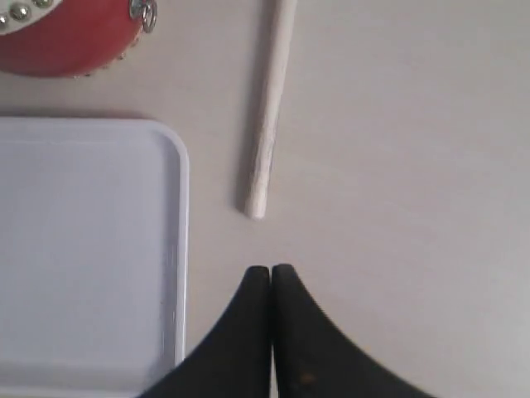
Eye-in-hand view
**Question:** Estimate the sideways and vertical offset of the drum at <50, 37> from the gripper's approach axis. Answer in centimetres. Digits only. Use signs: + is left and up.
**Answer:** (+11.5, +6.9)

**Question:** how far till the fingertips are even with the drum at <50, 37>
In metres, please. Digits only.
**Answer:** 0.136

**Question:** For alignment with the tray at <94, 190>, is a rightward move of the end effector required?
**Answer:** No

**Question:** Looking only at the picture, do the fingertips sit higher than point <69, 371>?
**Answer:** Yes

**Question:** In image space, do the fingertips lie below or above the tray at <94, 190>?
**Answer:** Below

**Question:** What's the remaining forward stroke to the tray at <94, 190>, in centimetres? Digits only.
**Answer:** 17.9

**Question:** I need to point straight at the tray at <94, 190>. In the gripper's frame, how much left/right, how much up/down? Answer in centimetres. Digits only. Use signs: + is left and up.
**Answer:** (+12.3, -3.6)

